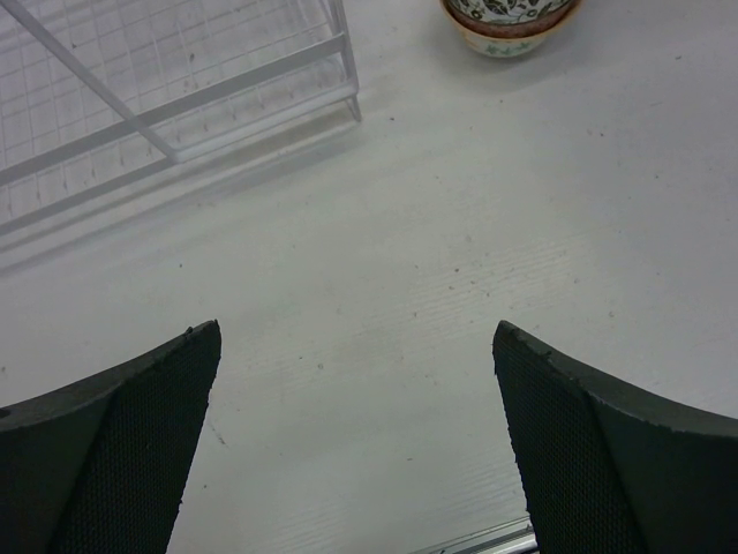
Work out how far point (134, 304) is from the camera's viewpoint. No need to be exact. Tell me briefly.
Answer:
Its depth is about 39 centimeters.
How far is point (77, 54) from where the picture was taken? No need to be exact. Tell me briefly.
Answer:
Maybe 48 centimeters.
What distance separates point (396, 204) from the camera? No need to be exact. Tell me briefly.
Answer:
About 39 centimeters from the camera.
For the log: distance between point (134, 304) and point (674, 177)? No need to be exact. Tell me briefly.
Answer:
Straight line: 47 centimeters.
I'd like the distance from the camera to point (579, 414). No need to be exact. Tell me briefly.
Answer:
Roughly 9 centimeters from the viewpoint.
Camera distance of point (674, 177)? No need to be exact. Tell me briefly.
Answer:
It's roughly 37 centimeters from the lens.
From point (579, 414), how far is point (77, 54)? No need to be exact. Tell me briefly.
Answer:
It comes to 59 centimeters.
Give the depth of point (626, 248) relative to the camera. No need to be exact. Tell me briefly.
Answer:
Point (626, 248) sits about 36 centimeters away.
